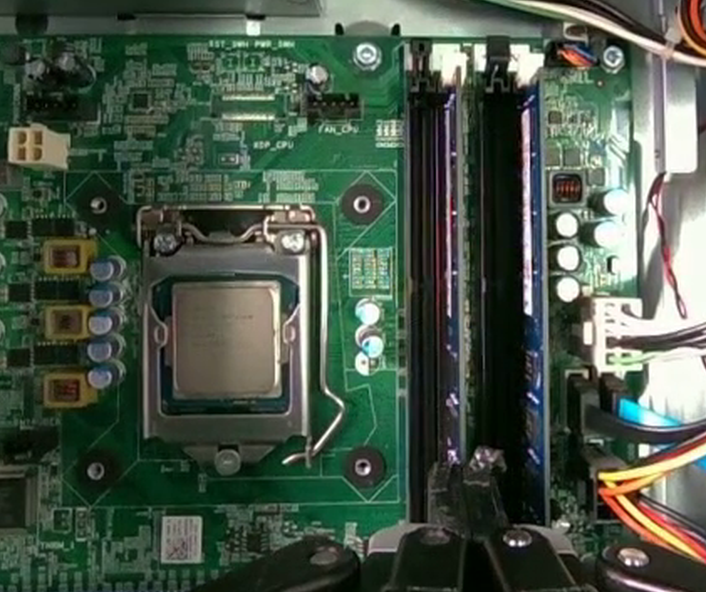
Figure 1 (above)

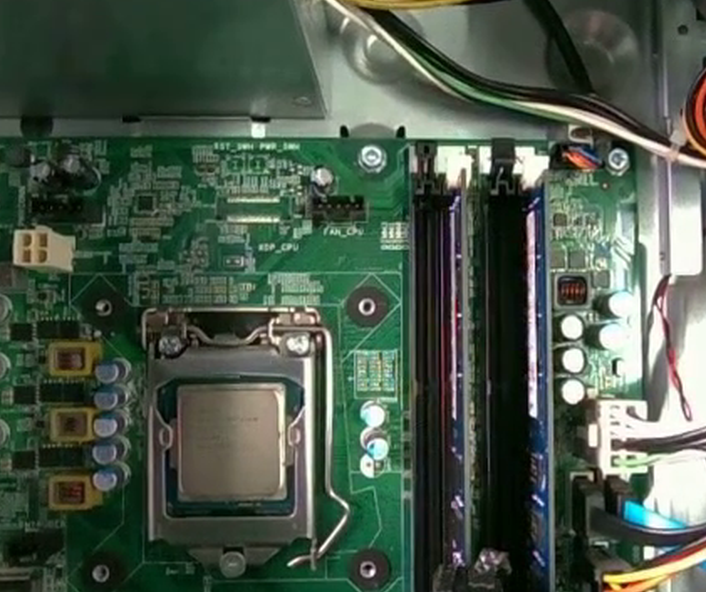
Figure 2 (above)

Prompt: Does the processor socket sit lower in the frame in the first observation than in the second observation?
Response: no

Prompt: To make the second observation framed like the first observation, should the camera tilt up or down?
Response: down

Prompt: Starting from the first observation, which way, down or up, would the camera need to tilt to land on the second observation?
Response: up

